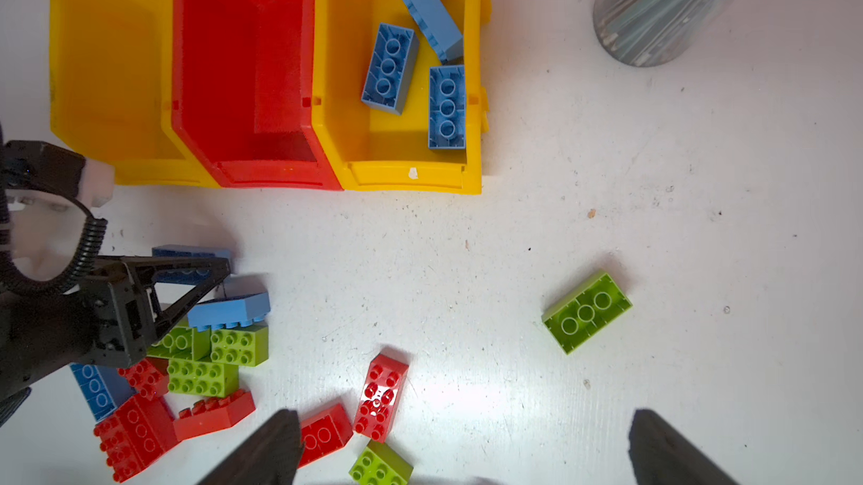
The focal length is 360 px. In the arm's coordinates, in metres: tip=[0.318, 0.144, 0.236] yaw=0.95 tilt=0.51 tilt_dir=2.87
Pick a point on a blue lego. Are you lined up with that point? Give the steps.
Blue lego: at (439, 28)
Going straight down, the gripper lands at: (506, 288)
Offset right in the picture ~ -0.049 m
Offset up in the picture ~ 0.199 m
Picture right, in the arm's axes = (cos(yaw), sin(yaw)) = (cos(0.95), sin(0.95)) = (0.582, 0.813)
Picture up, in the arm's axes = (-sin(yaw), cos(yaw)) = (-0.813, 0.582)
Move = offset right * picture right + offset up * picture up = -0.049 * (0.582, 0.813) + 0.199 * (-0.813, 0.582) = (-0.190, 0.076) m
Goal = tip + move = (0.318, 0.144) + (-0.190, 0.076) = (0.128, 0.220) m
Distance to move = sqrt((-0.190)**2 + 0.076**2) = 0.205 m
Lined up (within 0.02 m)? 0.205 >= 0.02, so no
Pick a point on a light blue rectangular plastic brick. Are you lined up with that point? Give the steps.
Light blue rectangular plastic brick: at (397, 44)
Going straight down, the gripper lands at: (506, 288)
Offset right in the picture ~ -0.089 m
Offset up in the picture ~ 0.196 m
Picture right, in the arm's axes = (cos(yaw), sin(yaw)) = (cos(0.95), sin(0.95)) = (0.582, 0.813)
Picture up, in the arm's axes = (-sin(yaw), cos(yaw)) = (-0.813, 0.582)
Move = offset right * picture right + offset up * picture up = -0.089 * (0.582, 0.813) + 0.196 * (-0.813, 0.582) = (-0.211, 0.042) m
Goal = tip + move = (0.318, 0.144) + (-0.211, 0.042) = (0.107, 0.186) m
Distance to move = sqrt((-0.211)**2 + 0.042**2) = 0.215 m
Lined up (within 0.02 m)? 0.215 >= 0.02, so no
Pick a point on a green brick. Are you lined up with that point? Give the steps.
Green brick: at (594, 304)
Going straight down, the gripper lands at: (506, 288)
Offset right in the picture ~ 0.072 m
Offset up in the picture ~ -0.008 m
Picture right, in the arm's axes = (cos(yaw), sin(yaw)) = (cos(0.95), sin(0.95)) = (0.582, 0.813)
Picture up, in the arm's axes = (-sin(yaw), cos(yaw)) = (-0.813, 0.582)
Move = offset right * picture right + offset up * picture up = 0.072 * (0.582, 0.813) + (-0.008) * (-0.813, 0.582) = (0.048, 0.054) m
Goal = tip + move = (0.318, 0.144) + (0.048, 0.054) = (0.366, 0.198) m
Distance to move = sqrt(0.048**2 + 0.054**2) = 0.072 m
Lined up (within 0.02 m)? 0.072 >= 0.02, so no
